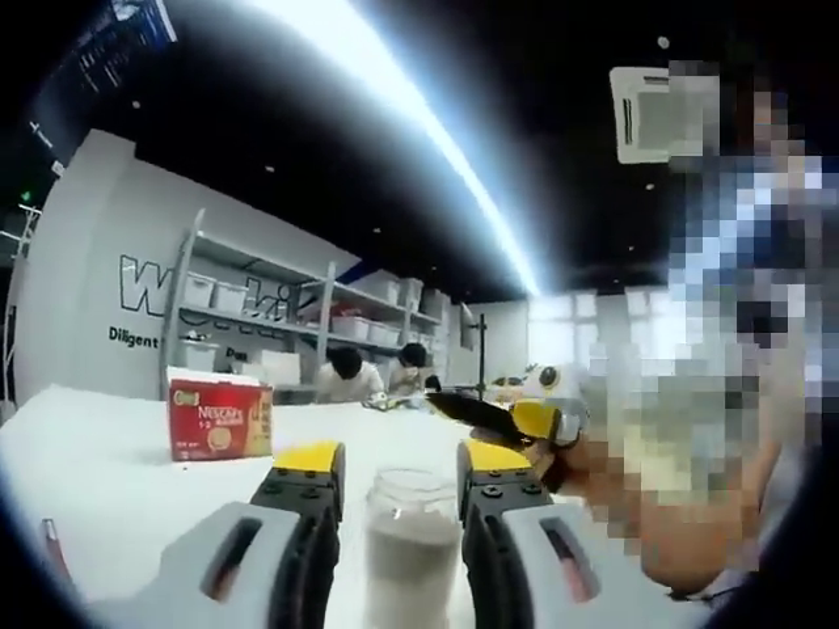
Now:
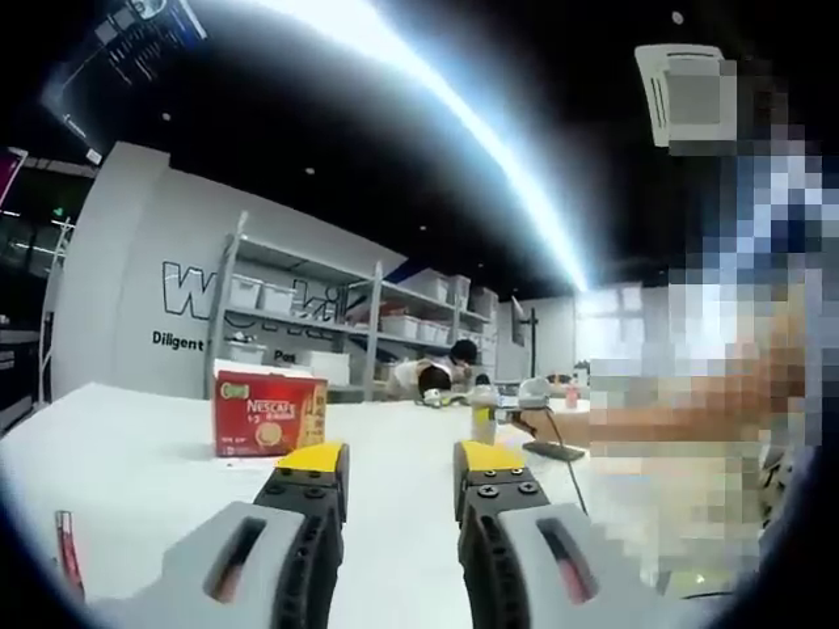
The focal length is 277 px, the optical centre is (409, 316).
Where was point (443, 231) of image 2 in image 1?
[398, 233]
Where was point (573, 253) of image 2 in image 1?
[527, 260]
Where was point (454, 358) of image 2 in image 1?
[403, 360]
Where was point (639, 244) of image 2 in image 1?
[595, 253]
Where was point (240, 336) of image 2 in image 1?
[193, 334]
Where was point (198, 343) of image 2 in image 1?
[153, 341]
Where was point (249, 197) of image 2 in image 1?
[208, 191]
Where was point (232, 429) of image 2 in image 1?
[186, 434]
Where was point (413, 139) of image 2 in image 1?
[374, 142]
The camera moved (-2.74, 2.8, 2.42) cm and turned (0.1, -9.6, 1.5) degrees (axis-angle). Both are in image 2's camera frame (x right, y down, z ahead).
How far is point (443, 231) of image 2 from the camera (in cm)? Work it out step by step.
In image 1: (398, 233)
Lens distortion: small
Corrected for the turn = (398, 233) rotated by (-0.1, 9.6, -1.5) degrees = (442, 233)
Shift in y = 233 − 231 = 2 px, too small to triangulate
Depth by eye ≈ 336.0 cm
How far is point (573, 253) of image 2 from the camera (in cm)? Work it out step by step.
In image 1: (527, 260)
Lens distortion: too large to triangulate
Depth by eye ≈ 348.8 cm
